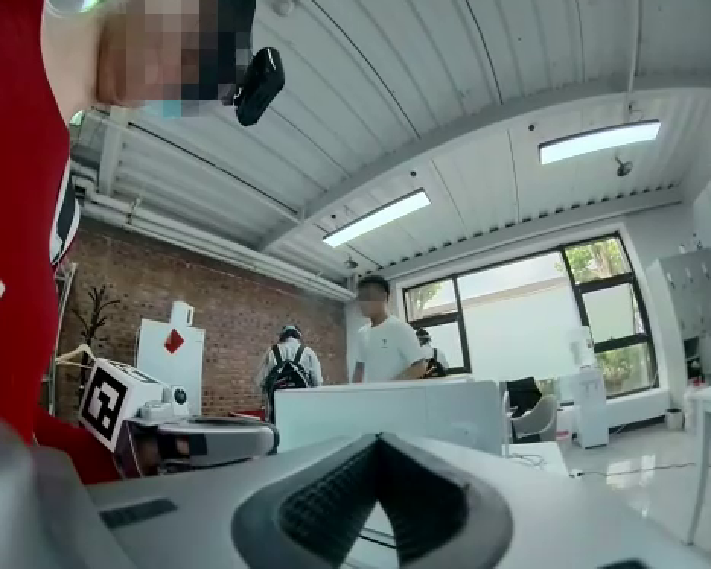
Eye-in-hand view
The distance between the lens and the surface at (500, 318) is 2.79 meters.
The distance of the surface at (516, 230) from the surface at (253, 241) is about 3.51 meters.
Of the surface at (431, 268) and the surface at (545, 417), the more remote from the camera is the surface at (431, 268).
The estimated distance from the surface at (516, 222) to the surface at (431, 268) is 1.39 meters.
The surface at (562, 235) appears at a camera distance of 2.35 meters.
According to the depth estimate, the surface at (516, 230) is 2.67 meters from the camera.
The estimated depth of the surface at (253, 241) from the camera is 2.96 meters.
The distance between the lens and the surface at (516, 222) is 2.67 meters.
